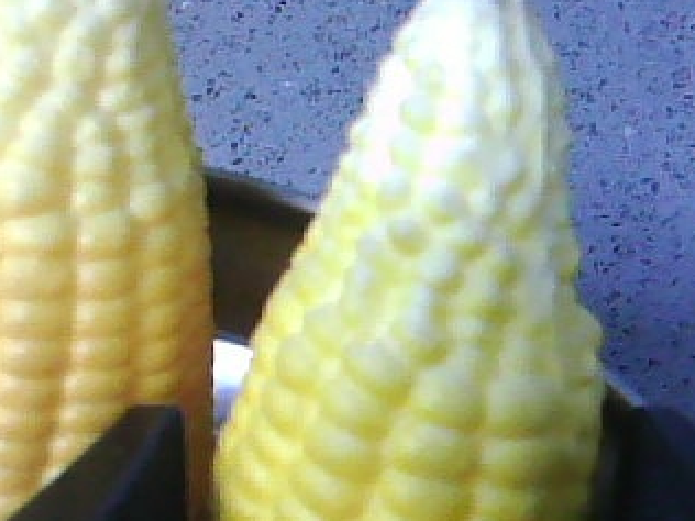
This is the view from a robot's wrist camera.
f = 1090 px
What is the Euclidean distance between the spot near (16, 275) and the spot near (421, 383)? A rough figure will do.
Somewhere around 4 cm.
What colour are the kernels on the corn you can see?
Yellow
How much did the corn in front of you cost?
I can't tell what the corn cost from this photo.
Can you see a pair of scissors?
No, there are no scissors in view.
